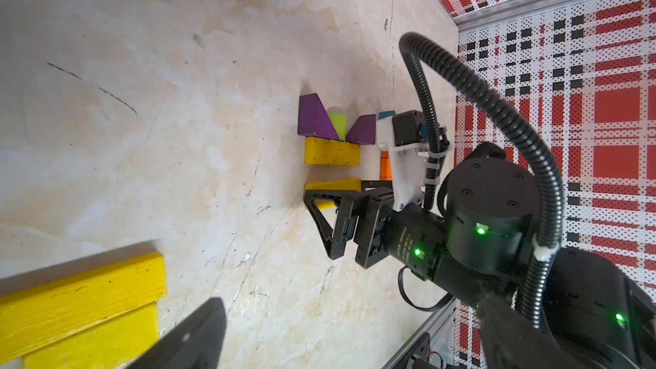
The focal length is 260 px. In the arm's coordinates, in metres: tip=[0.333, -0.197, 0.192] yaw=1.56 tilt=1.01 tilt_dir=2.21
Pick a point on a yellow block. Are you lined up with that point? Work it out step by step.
Yellow block: pixel (62, 365)
Spot straight below the gripper: (175, 243)
Error right in the image ≈ -0.057 m
Error up in the image ≈ -0.057 m
Image right, in the arm's axes = (cos(yaw), sin(yaw)) = (cos(1.56), sin(1.56)) = (0.011, 1.000)
Image up, in the arm's axes = (-sin(yaw), cos(yaw)) = (-1.000, 0.011)
Move = error right × image right + error up × image up = -0.057 × (0.011, 1.000) + (-0.057) × (-1.000, 0.011) = (0.056, -0.058) m
Target = tip + move = (0.333, -0.197) + (0.056, -0.058) = (0.389, -0.255) m
Distance to move = √(0.056² + (-0.058)²) = 0.081 m
Lined up (within 0.02 m)? 0.081 ≥ 0.02, so no
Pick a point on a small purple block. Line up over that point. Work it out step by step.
Small purple block: pixel (315, 123)
Spot straight below the gripper: (175, 243)
Error right in the image ≈ 0.116 m
Error up in the image ≈ 0.104 m
Image right, in the arm's axes = (cos(yaw), sin(yaw)) = (cos(1.56), sin(1.56)) = (0.011, 1.000)
Image up, in the arm's axes = (-sin(yaw), cos(yaw)) = (-1.000, 0.011)
Move = error right × image right + error up × image up = 0.116 × (0.011, 1.000) + 0.104 × (-1.000, 0.011) = (-0.103, 0.117) m
Target = tip + move = (0.333, -0.197) + (-0.103, 0.117) = (0.230, -0.080) m
Distance to move = √((-0.103)² + 0.117²) = 0.156 m
Lined up already (within 0.02 m)? 0.156 ≥ 0.02, so no
